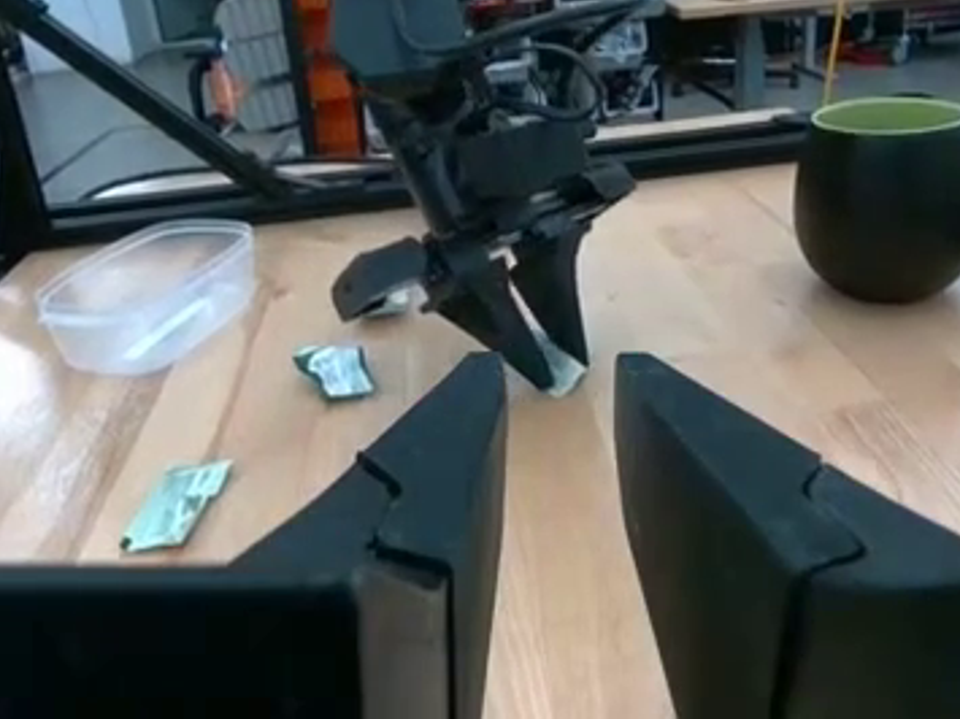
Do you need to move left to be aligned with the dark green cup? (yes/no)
No.
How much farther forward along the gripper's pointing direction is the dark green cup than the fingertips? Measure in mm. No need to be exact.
353 mm.
